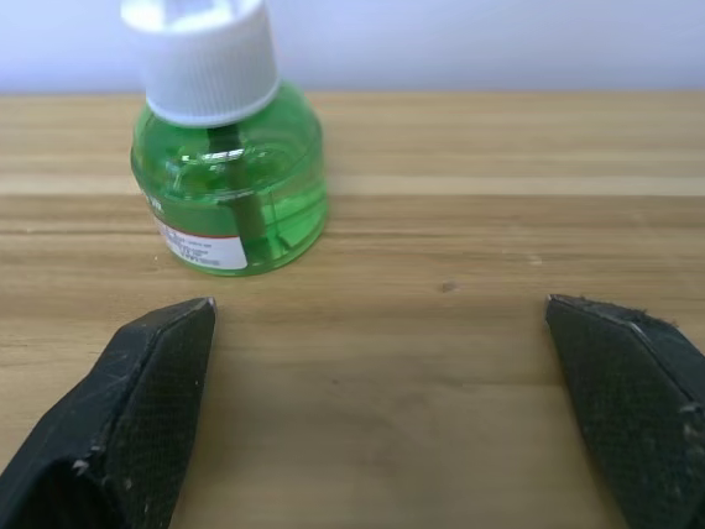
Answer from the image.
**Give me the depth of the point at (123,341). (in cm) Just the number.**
7.1

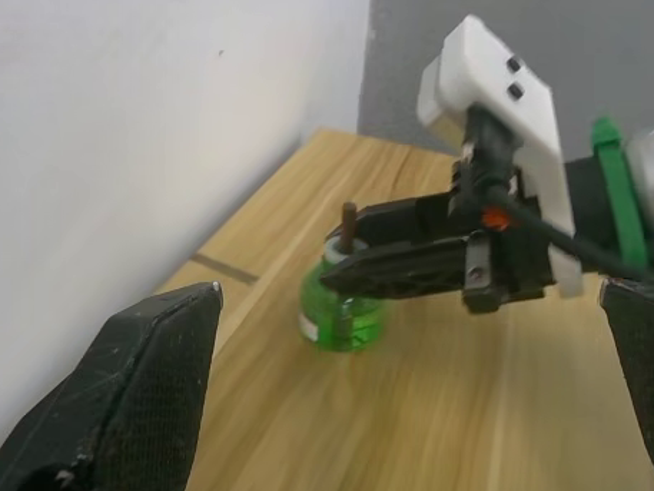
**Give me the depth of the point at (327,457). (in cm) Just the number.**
23.4

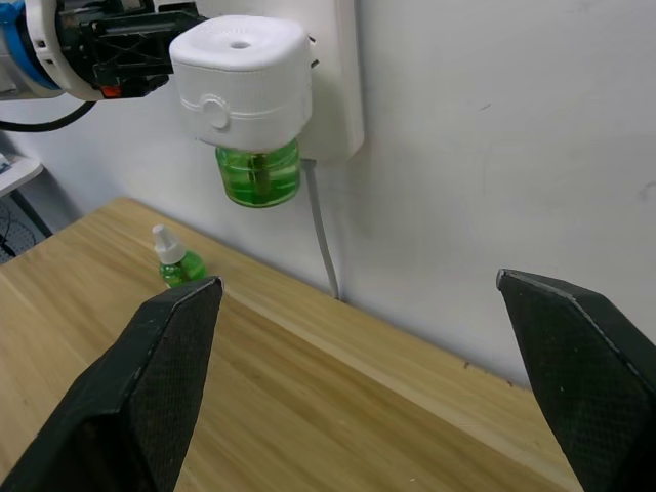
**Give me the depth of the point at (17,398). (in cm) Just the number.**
36.4

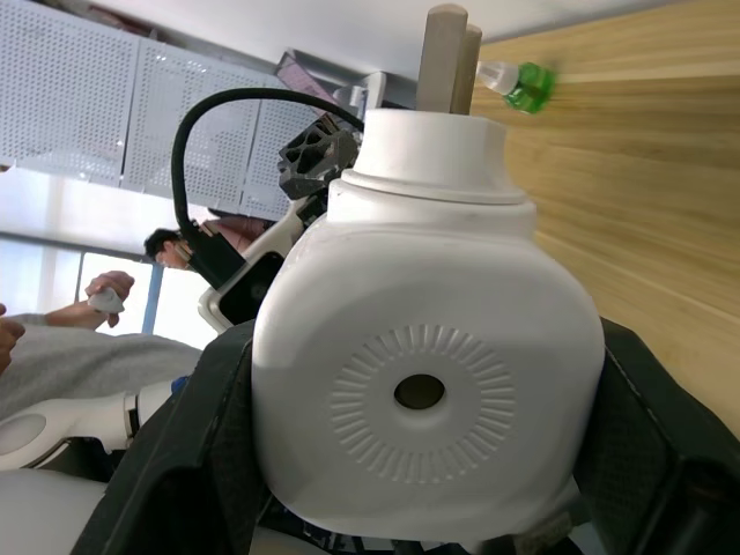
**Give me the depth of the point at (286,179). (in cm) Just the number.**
23.9

